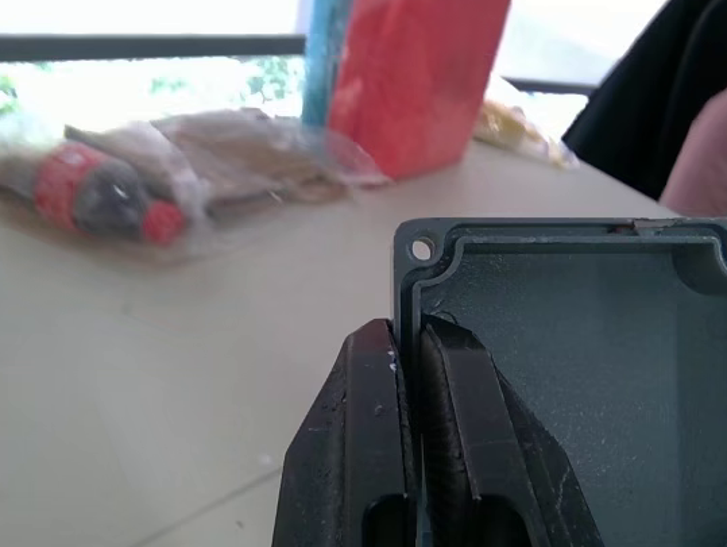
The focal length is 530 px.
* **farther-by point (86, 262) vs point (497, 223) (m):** 0.262
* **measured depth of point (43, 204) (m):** 0.355
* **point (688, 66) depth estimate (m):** 0.844
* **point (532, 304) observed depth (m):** 0.105
